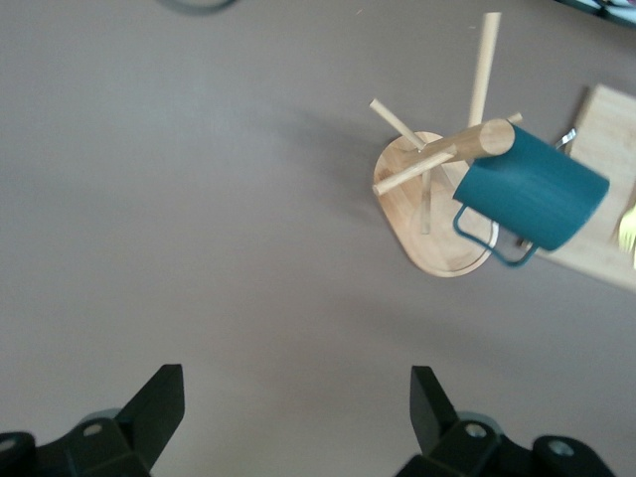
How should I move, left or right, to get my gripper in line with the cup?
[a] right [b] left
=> a
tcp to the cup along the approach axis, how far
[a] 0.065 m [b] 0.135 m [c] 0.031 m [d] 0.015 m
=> b
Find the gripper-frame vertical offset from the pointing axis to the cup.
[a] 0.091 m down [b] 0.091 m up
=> b
